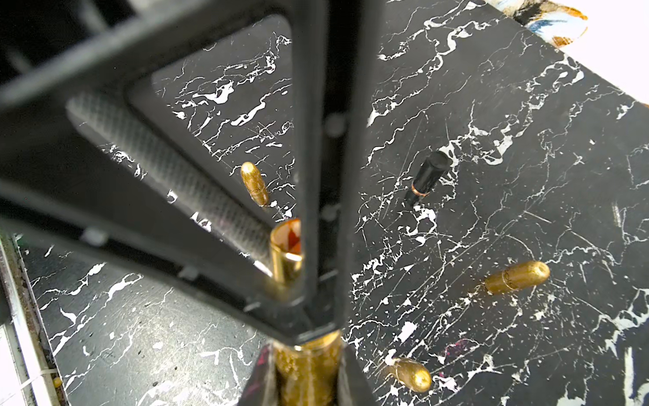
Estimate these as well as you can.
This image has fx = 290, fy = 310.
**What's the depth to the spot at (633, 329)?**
The camera is 0.297 metres from the spot at (633, 329).

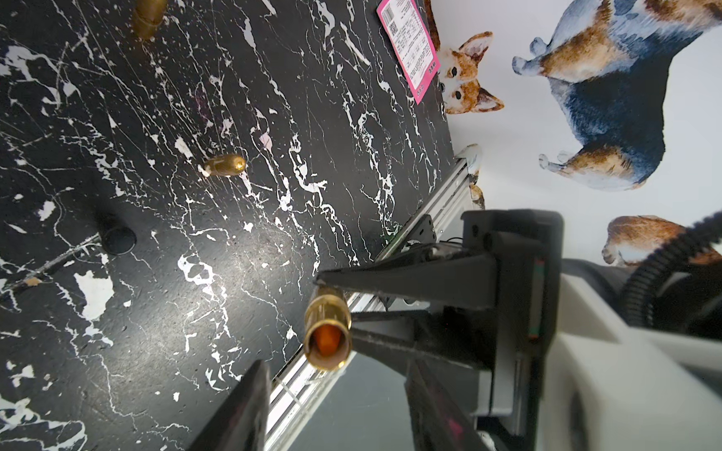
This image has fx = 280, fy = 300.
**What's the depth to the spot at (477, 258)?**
The camera is 0.123 metres from the spot at (477, 258).

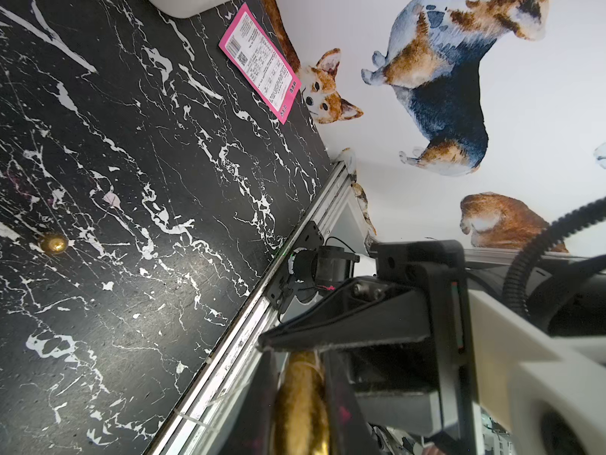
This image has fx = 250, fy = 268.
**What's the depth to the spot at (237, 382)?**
The camera is 0.453 metres from the spot at (237, 382).

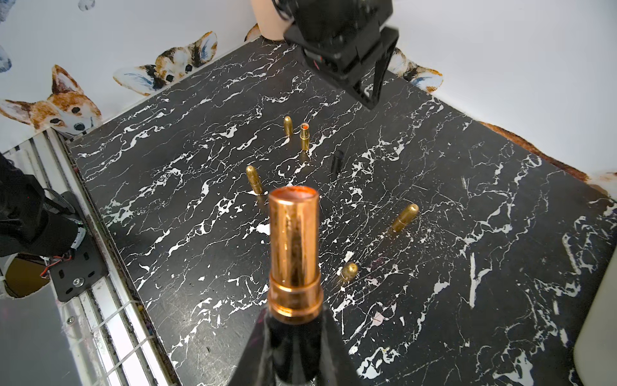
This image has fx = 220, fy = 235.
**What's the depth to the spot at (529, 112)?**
The camera is 0.422 metres from the spot at (529, 112).

